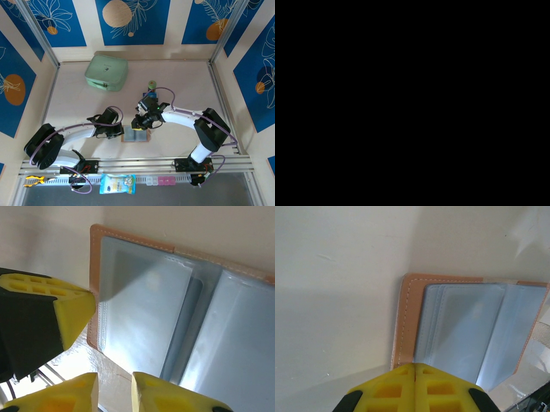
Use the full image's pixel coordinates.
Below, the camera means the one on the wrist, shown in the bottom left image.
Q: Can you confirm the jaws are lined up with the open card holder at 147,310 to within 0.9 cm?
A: nope
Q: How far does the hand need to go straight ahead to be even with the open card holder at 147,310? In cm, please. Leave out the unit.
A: 4.8
